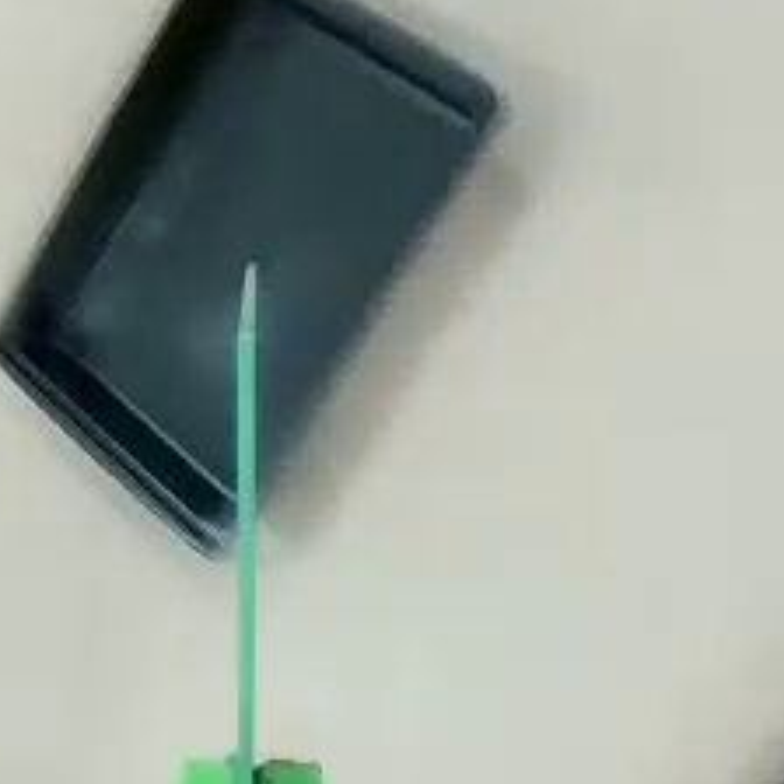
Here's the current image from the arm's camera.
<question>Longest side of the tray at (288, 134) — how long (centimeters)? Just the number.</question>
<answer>19.1</answer>
